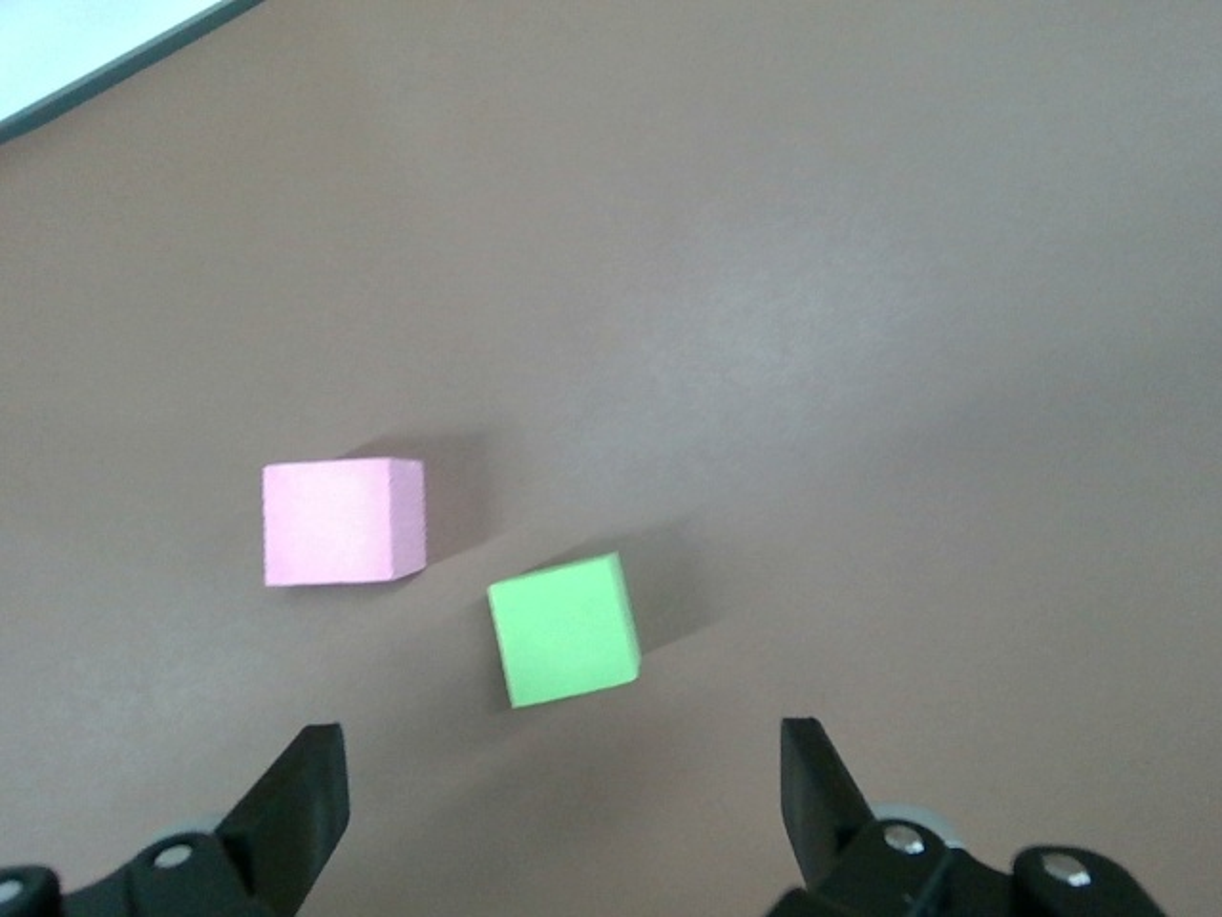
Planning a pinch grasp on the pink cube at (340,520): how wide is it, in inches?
2.3 in
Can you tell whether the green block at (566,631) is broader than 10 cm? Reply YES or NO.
NO
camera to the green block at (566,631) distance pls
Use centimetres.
34.9 cm
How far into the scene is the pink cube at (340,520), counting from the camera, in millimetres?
355 mm
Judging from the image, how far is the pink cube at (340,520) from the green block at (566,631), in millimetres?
121 mm
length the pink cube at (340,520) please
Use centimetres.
8.2 cm
